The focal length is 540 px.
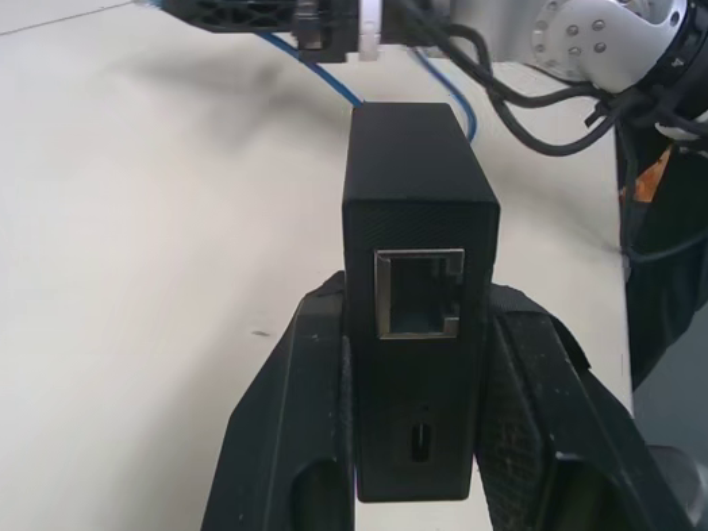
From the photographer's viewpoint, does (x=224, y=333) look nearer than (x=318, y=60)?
Yes

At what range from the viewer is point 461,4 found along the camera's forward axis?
254 millimetres

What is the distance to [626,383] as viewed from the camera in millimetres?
261

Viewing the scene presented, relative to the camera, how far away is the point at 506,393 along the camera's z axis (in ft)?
0.23

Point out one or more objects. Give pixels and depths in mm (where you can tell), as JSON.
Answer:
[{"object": "black box", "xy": [418, 288], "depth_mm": 72}, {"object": "pale tabletop", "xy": [107, 260]}, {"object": "blue cable", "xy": [323, 72]}]

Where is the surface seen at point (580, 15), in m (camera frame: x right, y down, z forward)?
(0.107, -0.119, 0.245)

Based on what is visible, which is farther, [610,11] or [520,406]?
[610,11]

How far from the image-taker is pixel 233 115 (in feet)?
1.02

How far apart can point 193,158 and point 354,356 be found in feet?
0.73

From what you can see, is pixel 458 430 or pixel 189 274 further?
pixel 189 274

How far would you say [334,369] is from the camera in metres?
0.07

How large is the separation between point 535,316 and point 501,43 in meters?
0.23

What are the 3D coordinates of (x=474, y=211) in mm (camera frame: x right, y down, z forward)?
(16, -7, 68)

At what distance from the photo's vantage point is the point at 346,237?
70 millimetres

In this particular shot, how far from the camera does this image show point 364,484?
8.7 centimetres

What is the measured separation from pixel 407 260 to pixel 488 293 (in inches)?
0.49

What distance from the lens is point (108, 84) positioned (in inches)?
11.54

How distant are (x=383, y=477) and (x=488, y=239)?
0.04 meters
